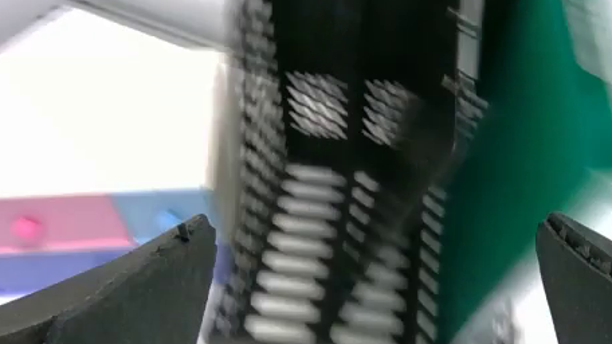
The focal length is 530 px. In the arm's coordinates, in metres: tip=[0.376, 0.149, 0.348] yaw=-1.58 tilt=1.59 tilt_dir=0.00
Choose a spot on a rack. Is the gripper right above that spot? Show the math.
Rack: pixel (349, 221)
Spot straight below the gripper: below the picture
Gap right in the picture: about -0.014 m
Gap up in the picture: about 0.237 m
Picture right, in the arm's axes = (cos(yaw), sin(yaw)) = (cos(-1.58), sin(-1.58)) = (-0.009, -1.000)
Picture up, in the arm's axes = (-sin(yaw), cos(yaw)) = (1.000, -0.009)
Move = gap right * picture right + gap up * picture up = -0.014 * (-0.009, -1.000) + 0.237 * (1.000, -0.009) = (0.237, 0.012) m
Target = tip + move = (0.376, 0.149) + (0.237, 0.012) = (0.613, 0.161) m
Length of the move = sqrt(0.237^2 + 0.012^2) = 0.237 m
Lined up (within 0.02 m)? 0.237 >= 0.02, so no
